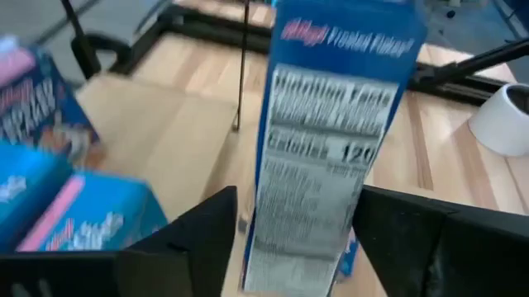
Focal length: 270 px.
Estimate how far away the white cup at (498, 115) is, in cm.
43.9
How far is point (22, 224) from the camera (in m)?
0.132
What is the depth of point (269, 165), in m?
0.090
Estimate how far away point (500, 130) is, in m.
0.420
